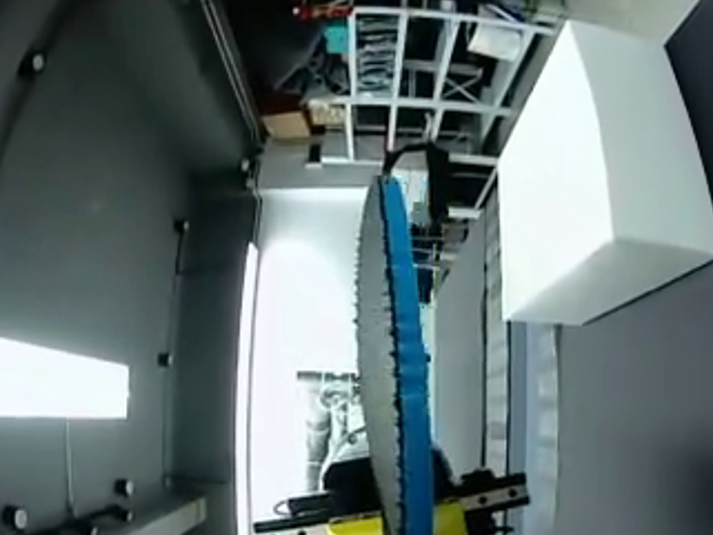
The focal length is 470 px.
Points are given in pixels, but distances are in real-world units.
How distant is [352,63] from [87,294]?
104.85 inches

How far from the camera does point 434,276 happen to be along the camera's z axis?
3.877 metres

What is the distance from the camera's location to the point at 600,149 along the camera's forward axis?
405 mm

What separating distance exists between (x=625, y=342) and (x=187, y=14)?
12.939 ft

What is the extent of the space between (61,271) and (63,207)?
0.453 meters

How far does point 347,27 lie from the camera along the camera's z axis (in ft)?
10.145

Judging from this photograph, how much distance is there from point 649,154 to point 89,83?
3.693 metres

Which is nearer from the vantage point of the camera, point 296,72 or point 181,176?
point 296,72

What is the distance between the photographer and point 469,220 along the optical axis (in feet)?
12.360

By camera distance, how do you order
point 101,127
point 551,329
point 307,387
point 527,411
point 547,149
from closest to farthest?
point 547,149 → point 551,329 → point 527,411 → point 307,387 → point 101,127

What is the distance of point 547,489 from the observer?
78.3cm

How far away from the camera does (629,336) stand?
0.557 meters

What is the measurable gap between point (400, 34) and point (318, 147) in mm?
2216

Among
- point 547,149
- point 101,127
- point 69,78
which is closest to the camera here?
point 547,149

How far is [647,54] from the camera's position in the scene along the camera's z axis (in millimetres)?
462

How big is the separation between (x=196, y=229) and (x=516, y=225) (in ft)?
15.636

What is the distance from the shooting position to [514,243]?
0.695 meters

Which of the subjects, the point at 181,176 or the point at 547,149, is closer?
the point at 547,149

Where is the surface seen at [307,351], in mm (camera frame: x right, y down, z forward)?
(-499, 839, 4649)

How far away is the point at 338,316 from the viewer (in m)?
4.682

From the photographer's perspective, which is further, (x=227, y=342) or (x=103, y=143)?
(x=227, y=342)

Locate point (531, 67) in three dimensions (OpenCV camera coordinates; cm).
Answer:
(130.2, -166.5, 331.2)

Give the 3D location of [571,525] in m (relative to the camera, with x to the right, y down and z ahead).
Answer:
(0.370, 0.434, 0.650)
